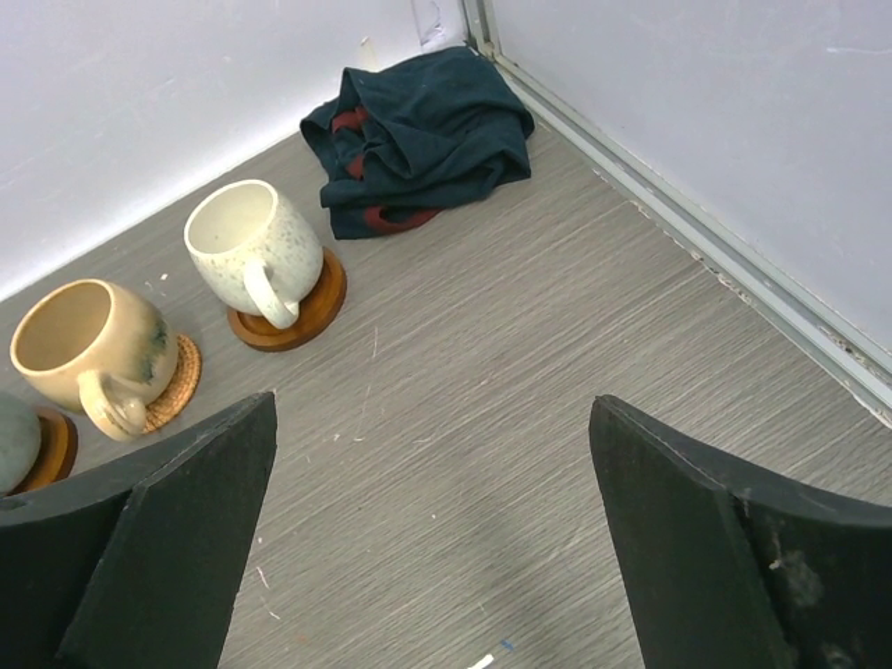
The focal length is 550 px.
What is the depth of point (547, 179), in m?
0.480
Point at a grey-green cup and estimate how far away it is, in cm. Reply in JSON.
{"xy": [20, 424], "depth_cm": 42.5}
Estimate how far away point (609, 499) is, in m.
0.132
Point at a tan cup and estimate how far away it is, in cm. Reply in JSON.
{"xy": [94, 347], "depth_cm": 37.7}
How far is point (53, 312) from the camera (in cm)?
42.1
